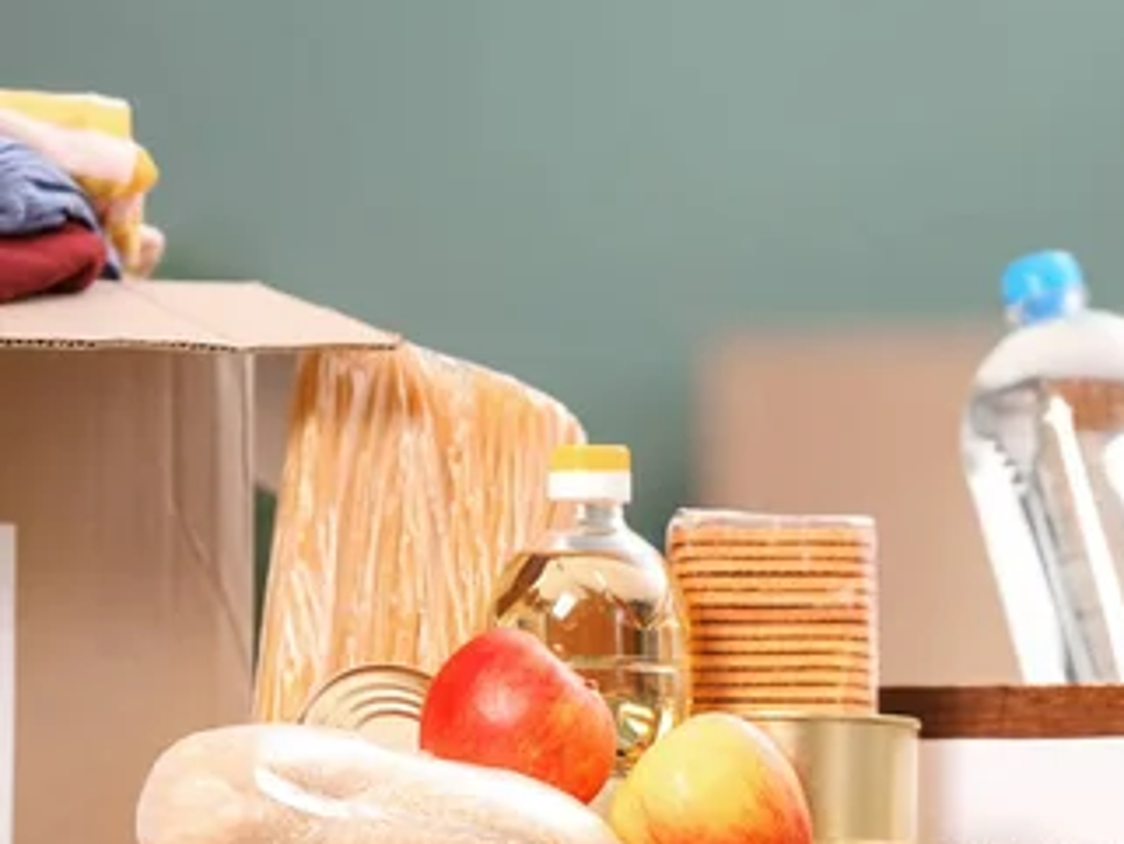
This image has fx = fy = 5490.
Query: Could you tell me whether the cooking oil bottle seen at 604,600 would fit into a gap 0.45 feet wide? (yes/no)
Result: Yes.
Query: Could you tell me whether the pasta package would fit into a gap 0.4 feet wide? (yes/no)
Result: Yes.
Query: Estimate the true distance between the pasta package seen at 397,513 and the cardboard box seen at 912,457. I need it in feet.
Result: 6.5
Query: Please give distance of the plastic water bottle seen at 1101,495 from the cooking oil bottle seen at 604,600. I need it in feet.
Result: 1.0
